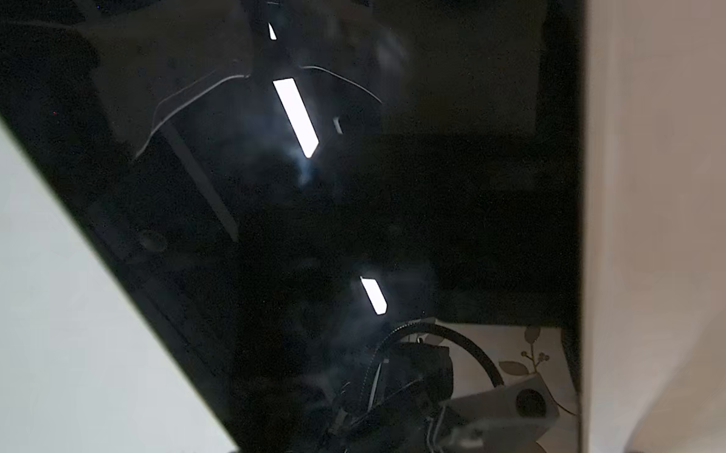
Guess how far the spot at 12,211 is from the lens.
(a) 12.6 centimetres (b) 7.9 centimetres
(b)
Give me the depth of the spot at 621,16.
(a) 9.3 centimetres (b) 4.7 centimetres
(b)
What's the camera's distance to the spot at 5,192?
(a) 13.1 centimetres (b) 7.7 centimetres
(b)
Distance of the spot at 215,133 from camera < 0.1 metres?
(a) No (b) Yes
(b)
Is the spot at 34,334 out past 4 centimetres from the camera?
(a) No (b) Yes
(b)
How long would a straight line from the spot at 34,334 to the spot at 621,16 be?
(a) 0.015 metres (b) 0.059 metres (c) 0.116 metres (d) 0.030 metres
(c)
